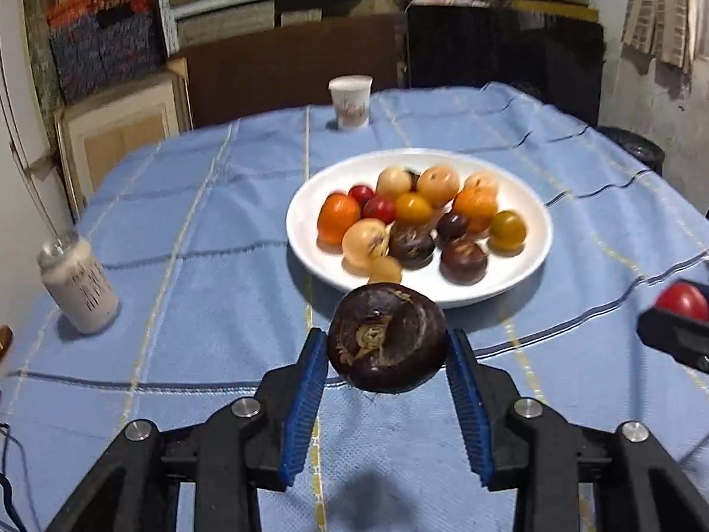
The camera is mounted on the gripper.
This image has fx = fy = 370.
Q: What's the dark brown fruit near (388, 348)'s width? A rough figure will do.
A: The dark brown fruit near (388, 348) has a width of 4cm.
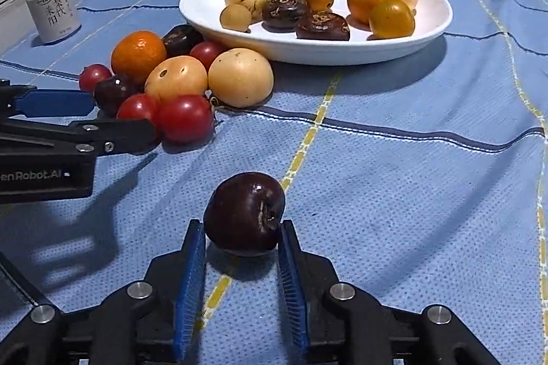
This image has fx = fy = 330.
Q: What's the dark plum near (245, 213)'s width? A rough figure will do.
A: The dark plum near (245, 213) has a width of 3cm.
